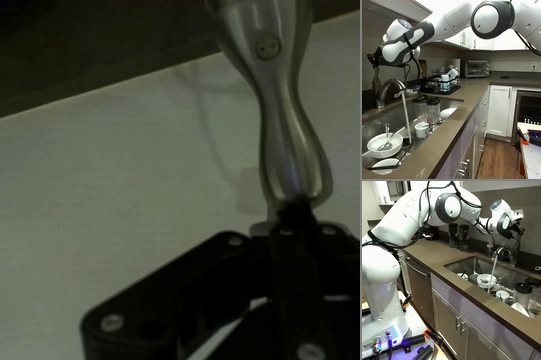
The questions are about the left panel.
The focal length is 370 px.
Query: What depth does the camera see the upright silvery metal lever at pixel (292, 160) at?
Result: Approx. 139 mm.
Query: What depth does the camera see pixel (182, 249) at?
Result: Approx. 310 mm.
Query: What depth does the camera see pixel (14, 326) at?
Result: Approx. 368 mm.
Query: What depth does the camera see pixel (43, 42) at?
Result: Approx. 319 mm.
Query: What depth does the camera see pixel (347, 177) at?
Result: Approx. 263 mm.
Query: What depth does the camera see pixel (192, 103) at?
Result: Approx. 301 mm.
